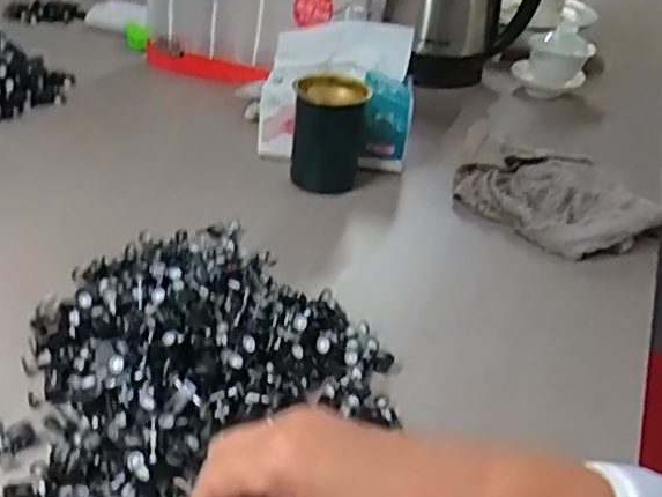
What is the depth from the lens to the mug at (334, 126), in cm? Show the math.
Edge pixels: (334, 73), (324, 195)
Actual size across the view ≈ 12.5 cm
Apparent size = sqrt((334 - 324)^2 + (195 - 73)^2) = 122 px
Focal length ≈ 680 px
Distance = focal length * actual size / apparent size = 680 * 12.5 / 122 = 69.7 cm
